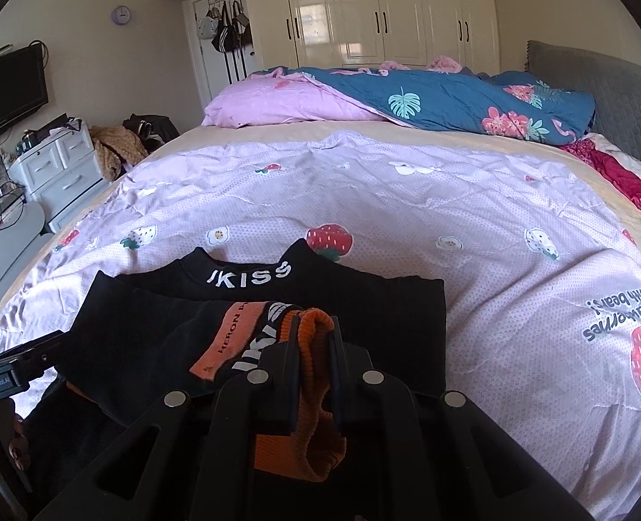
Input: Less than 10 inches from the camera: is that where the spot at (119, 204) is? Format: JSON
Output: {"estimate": false}
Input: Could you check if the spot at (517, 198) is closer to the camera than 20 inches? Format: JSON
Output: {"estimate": true}
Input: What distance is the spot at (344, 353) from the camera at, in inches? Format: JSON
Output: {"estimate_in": 3.6}
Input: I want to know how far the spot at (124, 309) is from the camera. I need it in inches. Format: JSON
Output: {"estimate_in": 9.1}
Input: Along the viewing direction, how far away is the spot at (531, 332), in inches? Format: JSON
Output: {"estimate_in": 7.3}
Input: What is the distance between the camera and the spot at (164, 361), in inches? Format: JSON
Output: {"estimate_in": 7.3}
